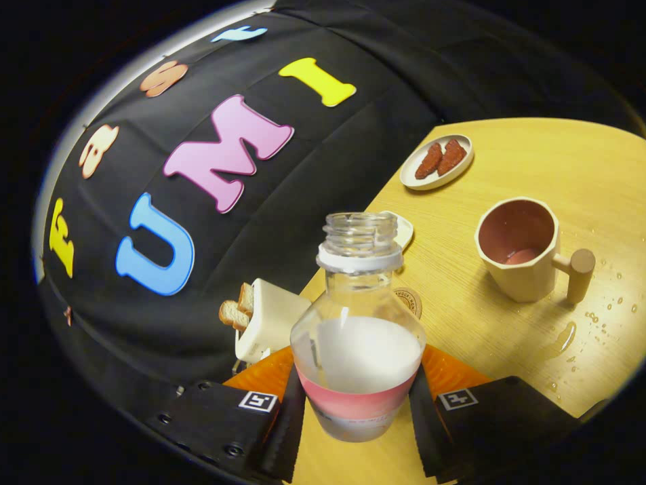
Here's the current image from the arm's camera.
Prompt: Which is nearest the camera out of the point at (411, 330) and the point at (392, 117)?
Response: The point at (411, 330).

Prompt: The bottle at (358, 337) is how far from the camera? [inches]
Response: 3.1 inches.

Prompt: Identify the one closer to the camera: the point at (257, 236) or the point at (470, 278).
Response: The point at (470, 278).

